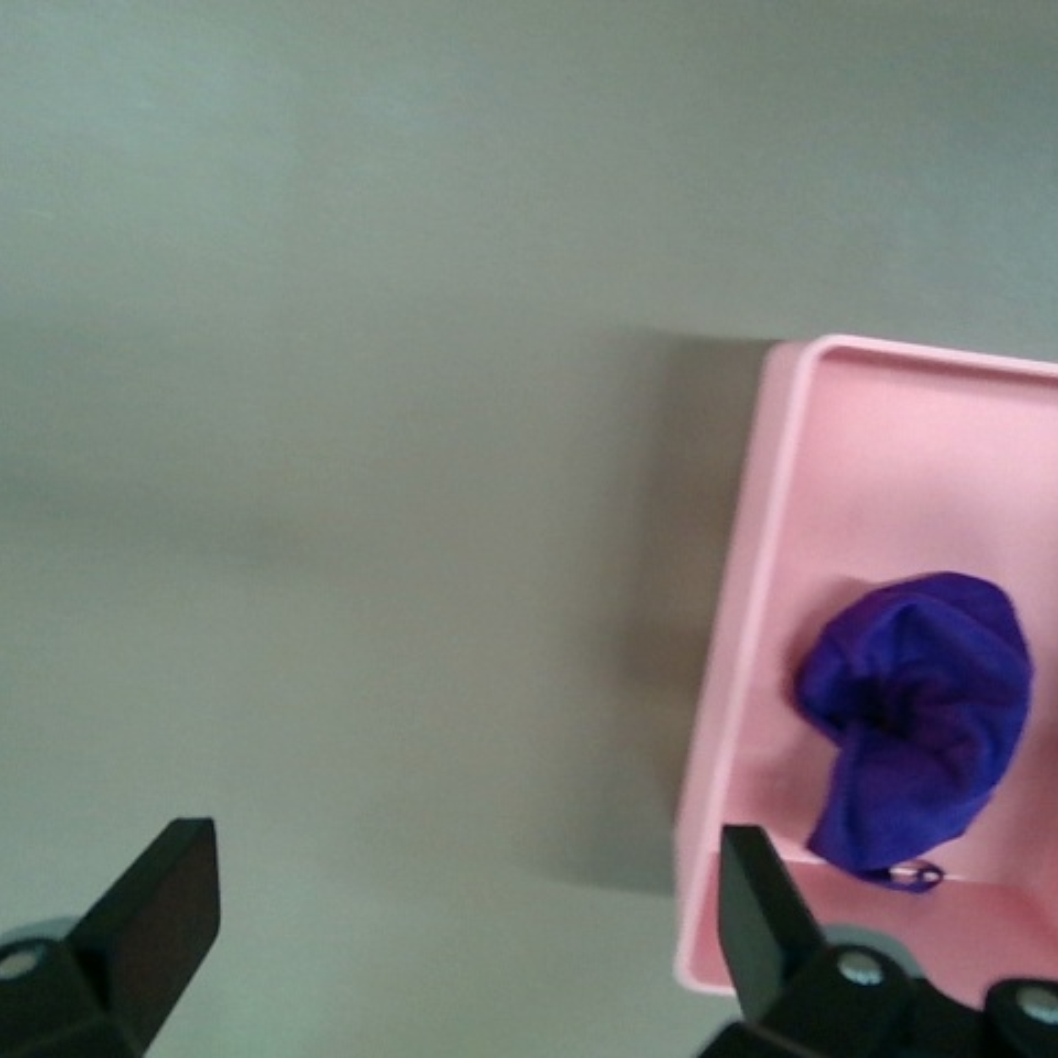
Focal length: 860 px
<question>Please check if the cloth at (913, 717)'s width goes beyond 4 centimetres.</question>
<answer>Yes</answer>
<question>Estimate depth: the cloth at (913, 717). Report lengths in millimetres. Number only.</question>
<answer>434</answer>
